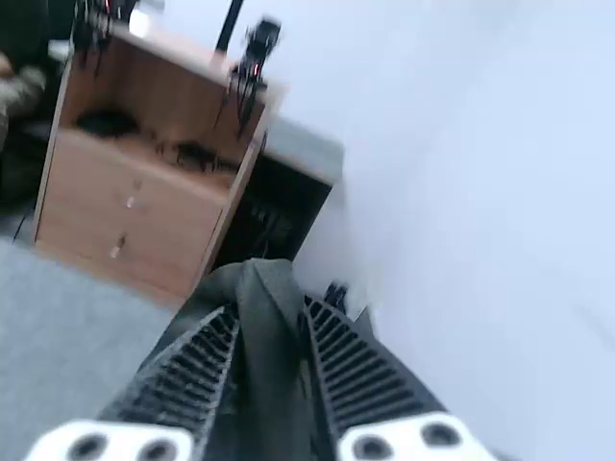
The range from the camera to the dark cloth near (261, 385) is 11.0 centimeters.
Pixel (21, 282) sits 59.3 centimeters from the camera.
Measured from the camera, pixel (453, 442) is 7.7 centimeters away.
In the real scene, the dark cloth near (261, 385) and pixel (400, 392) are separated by 3.7 centimeters, point to point.
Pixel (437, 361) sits 88.0 centimeters from the camera.
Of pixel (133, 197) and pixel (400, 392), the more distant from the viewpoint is pixel (133, 197).
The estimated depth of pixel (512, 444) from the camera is 62.6 centimeters.
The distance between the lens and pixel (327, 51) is 144.4 centimeters.
